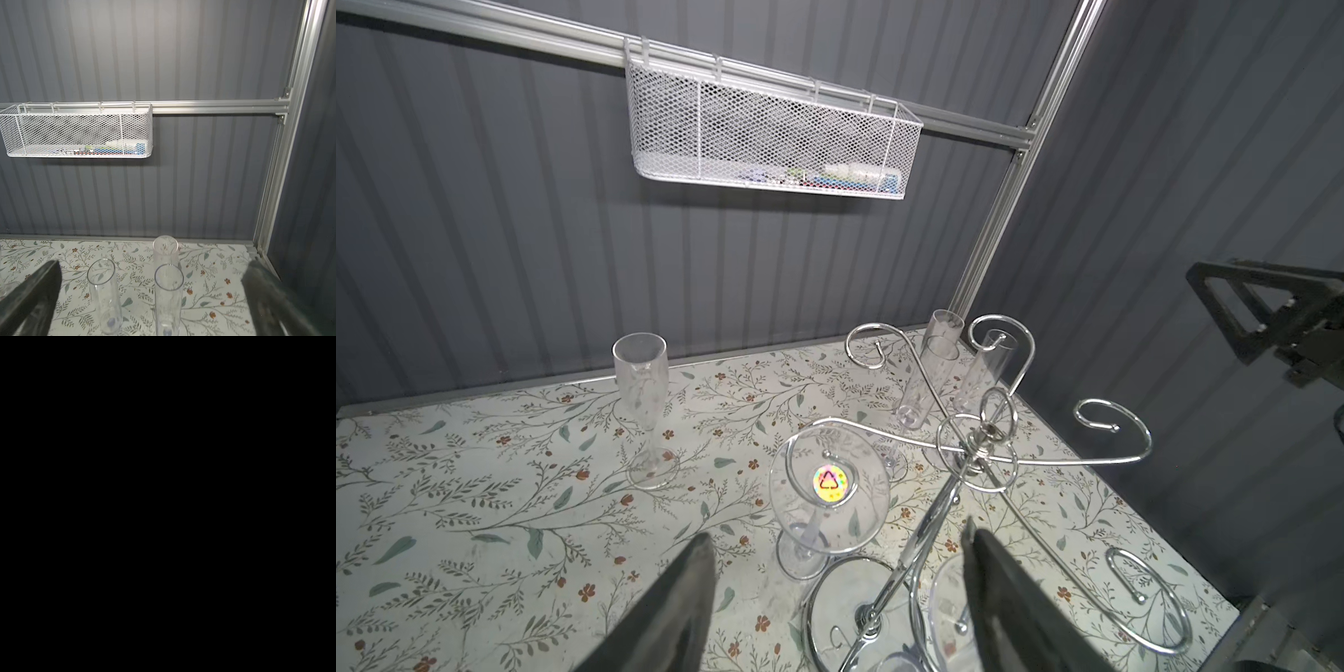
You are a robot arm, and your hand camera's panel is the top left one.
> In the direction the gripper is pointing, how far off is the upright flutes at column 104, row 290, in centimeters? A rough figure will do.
about 13 cm
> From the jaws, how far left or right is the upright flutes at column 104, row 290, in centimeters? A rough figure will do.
8 cm to the left
